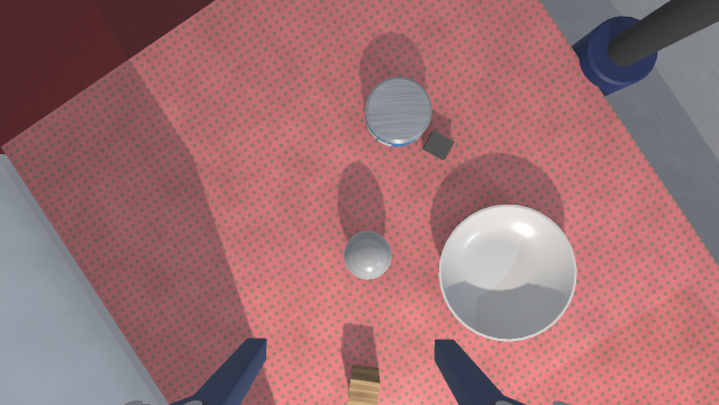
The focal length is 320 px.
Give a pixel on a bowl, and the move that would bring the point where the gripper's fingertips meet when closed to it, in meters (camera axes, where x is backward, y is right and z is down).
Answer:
(508, 272), offset (-0.302, 0.204, 0.034)

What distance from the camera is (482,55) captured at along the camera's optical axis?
44.0 centimetres

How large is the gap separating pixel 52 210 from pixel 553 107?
70.6 cm

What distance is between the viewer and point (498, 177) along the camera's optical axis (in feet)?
1.443

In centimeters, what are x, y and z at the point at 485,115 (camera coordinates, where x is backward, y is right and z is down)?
(-44.0, 17.2, -11.8)

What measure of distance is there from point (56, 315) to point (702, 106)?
1079 mm

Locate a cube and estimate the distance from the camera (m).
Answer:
(364, 385), 0.407 m

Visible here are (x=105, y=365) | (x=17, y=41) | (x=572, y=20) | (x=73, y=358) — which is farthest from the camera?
(x=17, y=41)

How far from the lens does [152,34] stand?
112.3cm

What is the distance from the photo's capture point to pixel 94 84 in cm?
45.0

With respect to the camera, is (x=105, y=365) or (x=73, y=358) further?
(x=105, y=365)

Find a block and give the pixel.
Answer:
[438, 145]

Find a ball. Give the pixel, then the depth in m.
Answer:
(367, 254), 0.383 m

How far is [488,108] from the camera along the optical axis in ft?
1.443

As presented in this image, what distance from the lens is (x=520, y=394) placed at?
440mm

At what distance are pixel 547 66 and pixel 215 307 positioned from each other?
561 millimetres

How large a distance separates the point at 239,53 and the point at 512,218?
1.412ft

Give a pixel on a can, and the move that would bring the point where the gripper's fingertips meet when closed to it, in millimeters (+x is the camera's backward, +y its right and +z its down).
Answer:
[398,111], offset (-273, 52, -175)

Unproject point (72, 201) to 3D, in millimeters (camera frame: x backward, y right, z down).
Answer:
(-451, -400, -1)

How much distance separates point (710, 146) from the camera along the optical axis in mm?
619

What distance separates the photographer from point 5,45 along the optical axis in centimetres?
113.3
